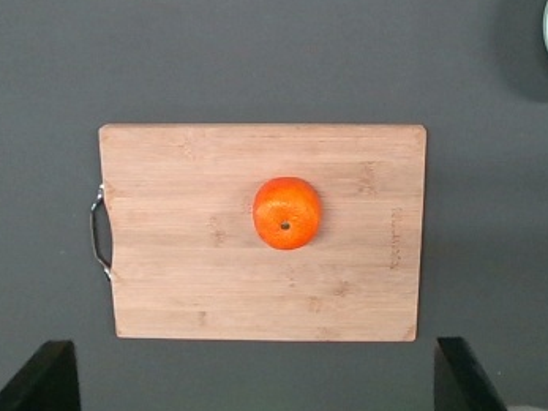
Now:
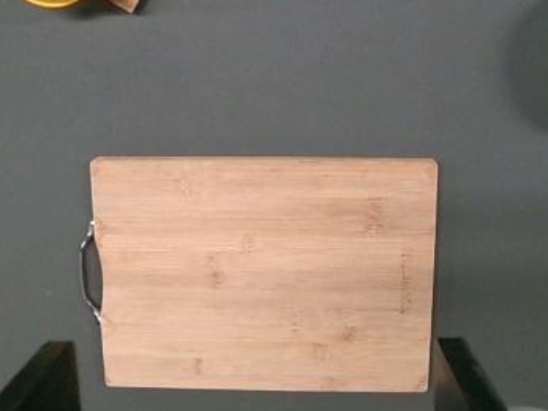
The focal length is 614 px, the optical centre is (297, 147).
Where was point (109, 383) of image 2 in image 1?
[120, 334]
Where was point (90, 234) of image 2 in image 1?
[100, 197]
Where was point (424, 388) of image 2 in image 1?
[411, 338]
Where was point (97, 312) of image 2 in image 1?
[107, 269]
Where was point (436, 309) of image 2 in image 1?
[424, 265]
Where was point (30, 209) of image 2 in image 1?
[43, 174]
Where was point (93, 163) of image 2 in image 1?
[102, 130]
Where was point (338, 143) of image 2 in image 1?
[333, 110]
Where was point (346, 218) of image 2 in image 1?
[340, 181]
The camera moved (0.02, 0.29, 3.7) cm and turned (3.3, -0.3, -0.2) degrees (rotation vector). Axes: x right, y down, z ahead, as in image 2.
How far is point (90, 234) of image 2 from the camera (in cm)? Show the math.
In image 1: (100, 197)
Lens distortion: small
Corrected for the turn = (100, 197) rotated by (-3.3, 0.3, 0.2) degrees = (102, 232)
Disparity in x = 102 − 90 = 12 px
Pixels from centre = 102 − 297 = -195 px
Depth = (focal length × move right − pixels from centre × move ahead) / disparity = (614 × 0.02 − (-195) × 3.7) / 12 = (12.28 − (-721.5)) / 12 = 733.78 / 12 = 61.1 cm
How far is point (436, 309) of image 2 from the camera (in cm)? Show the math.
In image 1: (424, 265)
Lens distortion: small
Corrected for the turn = (424, 265) rotated by (-3.3, 0.3, 0.2) degrees = (429, 303)
Disparity in x = 429 − 436 = -7 px, too small to triangulate
Depth by eye ≈ 61.1 cm
